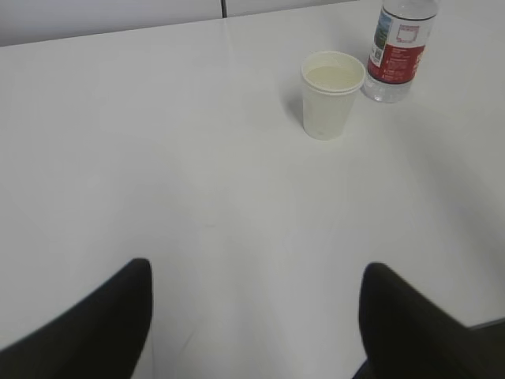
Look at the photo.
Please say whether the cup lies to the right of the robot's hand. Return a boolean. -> true
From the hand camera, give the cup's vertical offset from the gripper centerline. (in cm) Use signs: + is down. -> -0.6
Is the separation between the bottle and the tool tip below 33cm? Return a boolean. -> false
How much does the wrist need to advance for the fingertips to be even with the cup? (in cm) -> 31.9
